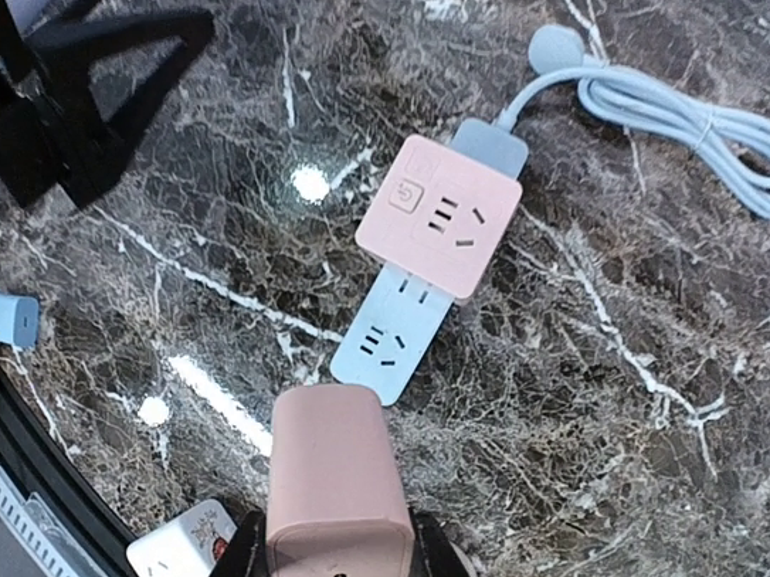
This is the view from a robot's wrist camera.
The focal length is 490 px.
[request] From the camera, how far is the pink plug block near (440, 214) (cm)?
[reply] Roughly 21.0 centimeters from the viewpoint.
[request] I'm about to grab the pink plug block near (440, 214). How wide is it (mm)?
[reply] My estimate is 58 millimeters.
